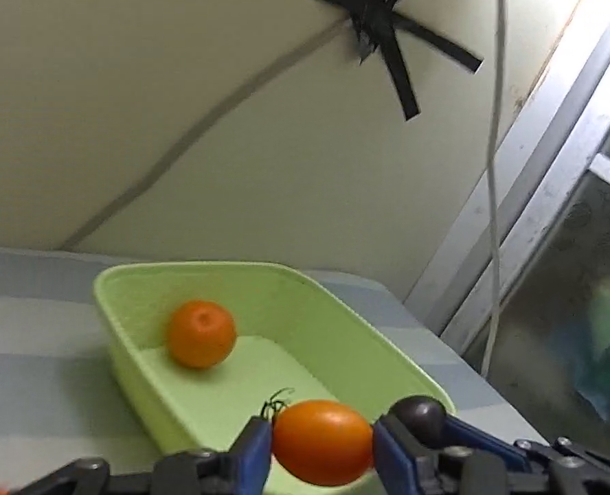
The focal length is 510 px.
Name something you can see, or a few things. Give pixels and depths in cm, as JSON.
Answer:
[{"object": "green tub", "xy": [249, 285], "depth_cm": 35.7}, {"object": "orange tomato", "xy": [323, 442], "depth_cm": 13.7}]

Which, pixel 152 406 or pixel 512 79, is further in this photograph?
pixel 512 79

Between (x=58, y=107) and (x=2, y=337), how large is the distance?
6.46 inches

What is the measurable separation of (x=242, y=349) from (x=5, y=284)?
0.173m

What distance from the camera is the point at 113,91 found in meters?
0.342

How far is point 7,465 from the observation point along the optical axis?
0.188 m

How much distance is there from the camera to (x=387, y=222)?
567 millimetres

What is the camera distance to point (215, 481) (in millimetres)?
100

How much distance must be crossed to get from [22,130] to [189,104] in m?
0.128

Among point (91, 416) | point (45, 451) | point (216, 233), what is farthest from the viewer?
point (216, 233)

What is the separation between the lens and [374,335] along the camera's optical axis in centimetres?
34.0

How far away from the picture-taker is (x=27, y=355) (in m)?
0.258

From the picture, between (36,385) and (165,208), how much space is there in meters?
0.207

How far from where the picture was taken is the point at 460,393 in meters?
0.432

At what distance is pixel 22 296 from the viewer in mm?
304

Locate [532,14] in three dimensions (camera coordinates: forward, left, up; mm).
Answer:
(496, -249, 271)

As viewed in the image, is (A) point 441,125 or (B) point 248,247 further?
(A) point 441,125

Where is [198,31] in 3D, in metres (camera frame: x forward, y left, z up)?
(0.350, 0.078, 0.161)
